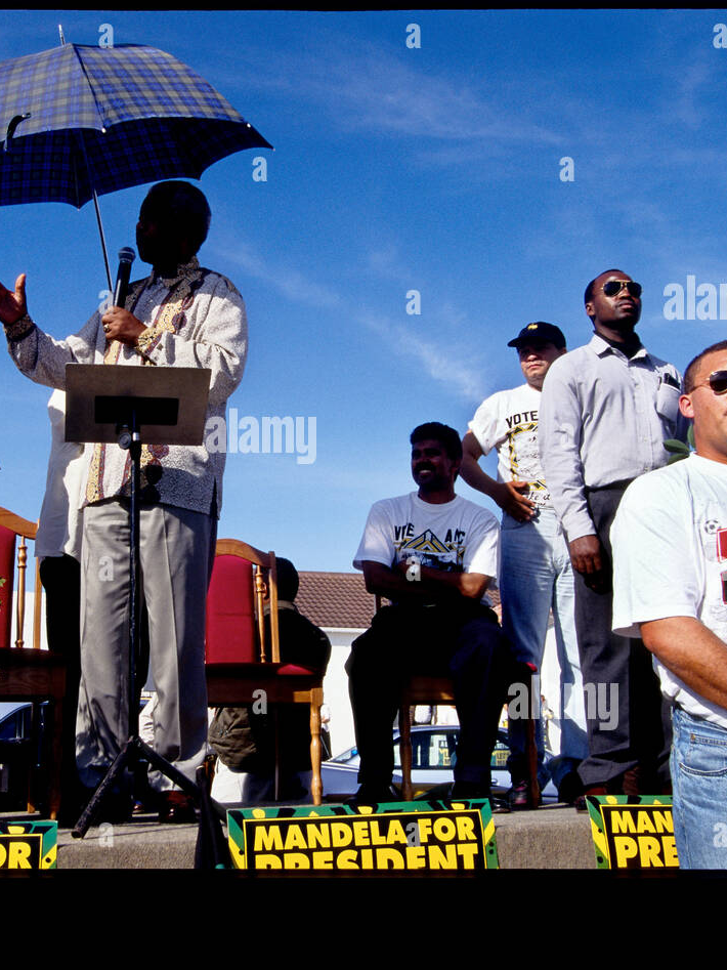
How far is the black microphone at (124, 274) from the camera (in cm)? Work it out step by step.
Opposite edges: (129, 246), (117, 307)
Physical size parallel to the image plane ≈ 23.4 cm
Size in the image = √((129 - 117)² + (307 - 246)²) = 62 px
Focal length ≈ 1160 px
Distance = focal length · physical size / size in the image = 1160 · 23.4 / 62 = 437.8 cm
